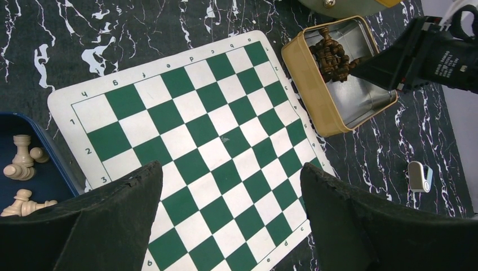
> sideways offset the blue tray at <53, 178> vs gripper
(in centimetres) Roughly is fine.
19 left
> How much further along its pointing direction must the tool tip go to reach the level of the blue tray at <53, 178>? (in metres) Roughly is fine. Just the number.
0.05
